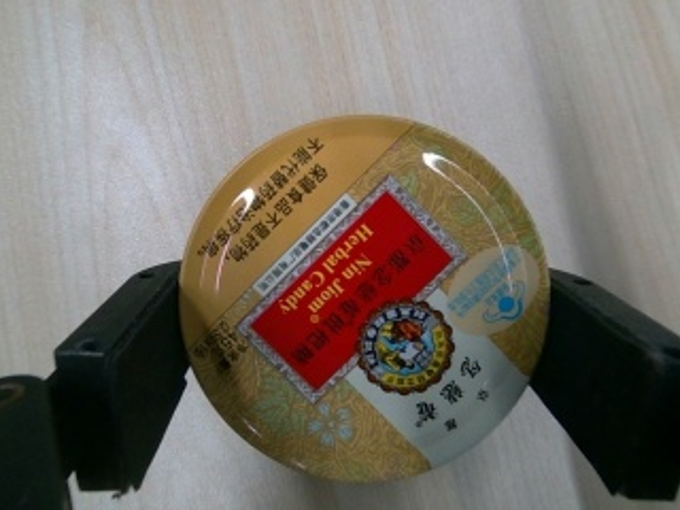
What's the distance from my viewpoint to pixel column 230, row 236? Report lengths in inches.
3.2 in.
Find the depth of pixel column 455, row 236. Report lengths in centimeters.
8.2 cm.
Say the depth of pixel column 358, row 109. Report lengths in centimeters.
12.9 cm.
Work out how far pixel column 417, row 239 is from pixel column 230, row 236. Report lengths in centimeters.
3.3 cm.
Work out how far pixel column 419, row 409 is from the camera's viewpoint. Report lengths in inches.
3.3 in.
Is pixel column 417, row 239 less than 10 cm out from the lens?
Yep.
